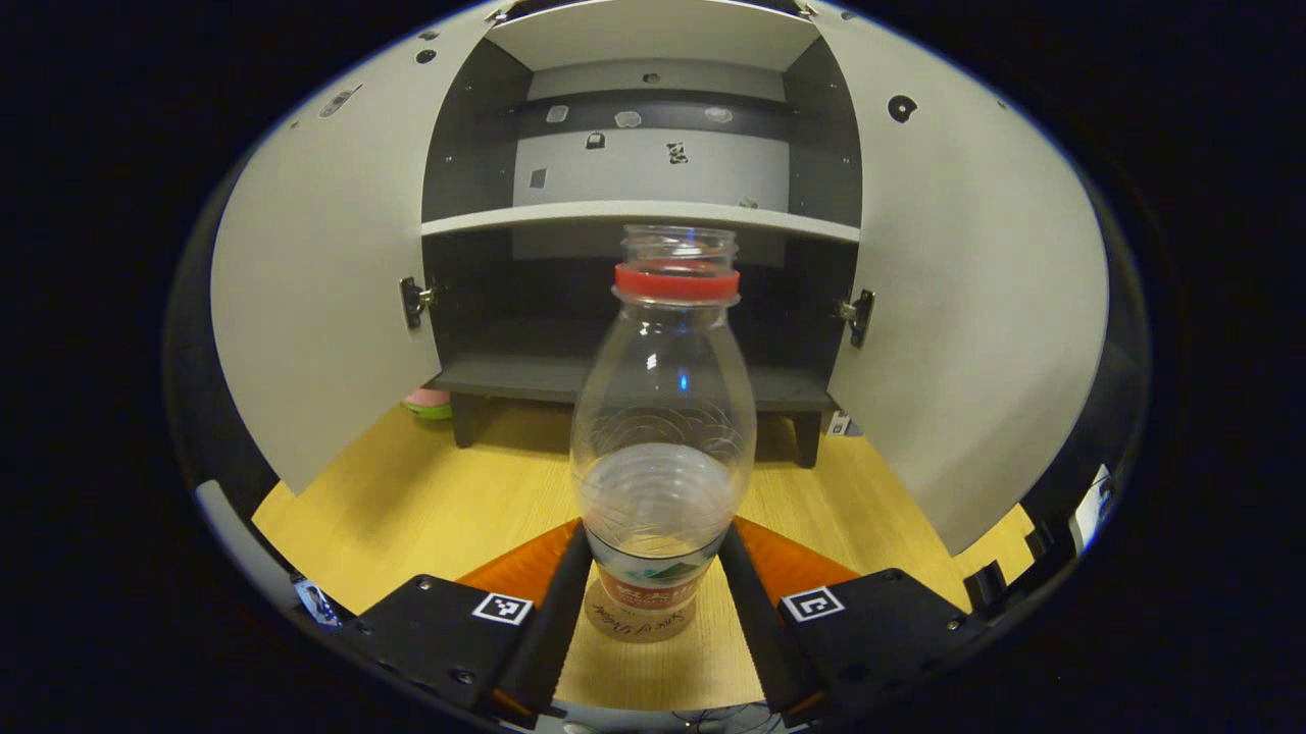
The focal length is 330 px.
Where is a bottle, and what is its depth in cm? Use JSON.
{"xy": [664, 424], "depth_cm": 7.8}
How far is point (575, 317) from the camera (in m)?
0.487
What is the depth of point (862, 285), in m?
0.241
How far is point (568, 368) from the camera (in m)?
0.336
